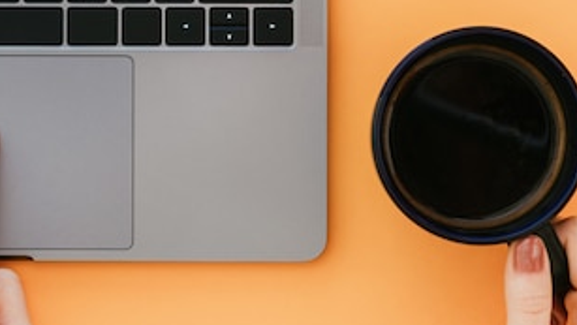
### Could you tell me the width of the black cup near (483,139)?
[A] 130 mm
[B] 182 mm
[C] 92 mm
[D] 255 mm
[C] 92 mm

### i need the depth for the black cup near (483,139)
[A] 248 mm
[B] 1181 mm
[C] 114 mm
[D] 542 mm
[D] 542 mm

